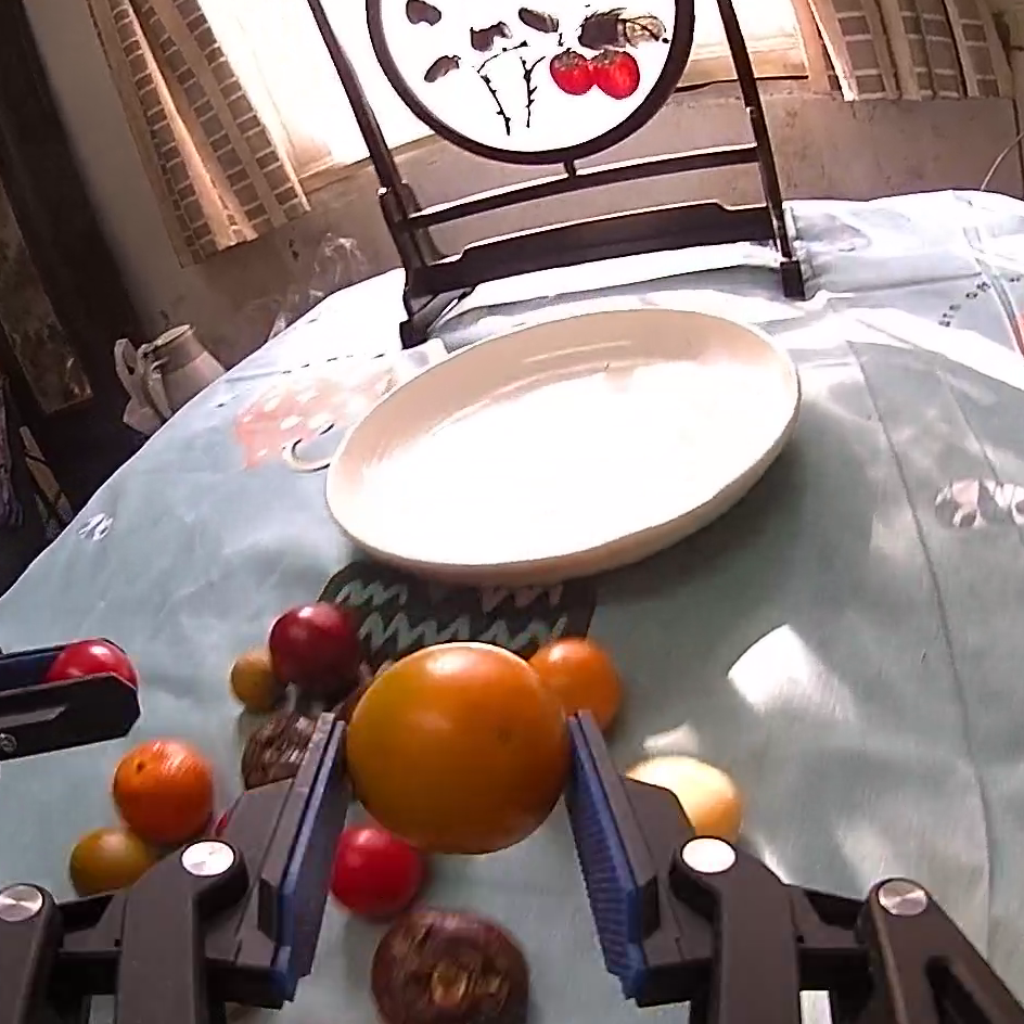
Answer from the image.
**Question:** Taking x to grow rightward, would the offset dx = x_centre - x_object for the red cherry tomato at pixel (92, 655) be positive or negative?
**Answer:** positive

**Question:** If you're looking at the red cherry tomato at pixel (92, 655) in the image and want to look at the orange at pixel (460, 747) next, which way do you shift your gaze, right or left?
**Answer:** right

